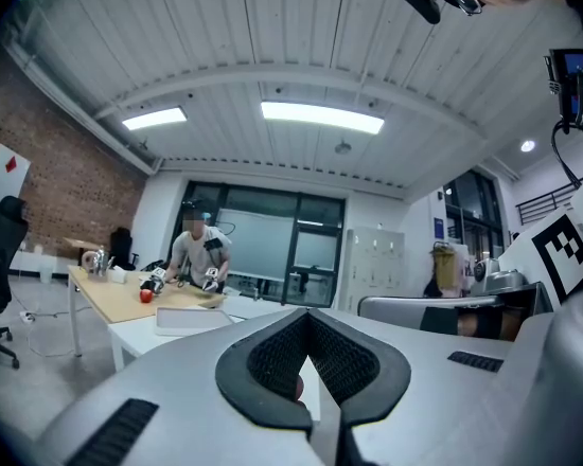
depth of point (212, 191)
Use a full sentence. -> The z-distance from the camera to point (212, 191) is 3.34 meters.
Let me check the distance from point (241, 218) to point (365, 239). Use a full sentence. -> The distance from point (241, 218) to point (365, 239) is 2.35 meters.
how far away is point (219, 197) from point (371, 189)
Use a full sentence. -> Point (371, 189) and point (219, 197) sit about 3.06 meters from each other.
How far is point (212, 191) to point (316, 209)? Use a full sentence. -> Point (212, 191) and point (316, 209) are 2.31 meters apart.
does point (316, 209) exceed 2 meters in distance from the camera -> yes
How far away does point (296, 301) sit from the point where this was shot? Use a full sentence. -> In this image, the depth of point (296, 301) is roughly 2.88 meters.
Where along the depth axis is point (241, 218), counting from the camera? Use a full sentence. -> In this image, the depth of point (241, 218) is roughly 3.18 meters.
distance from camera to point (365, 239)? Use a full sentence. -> Point (365, 239) is at a depth of 2.26 meters.
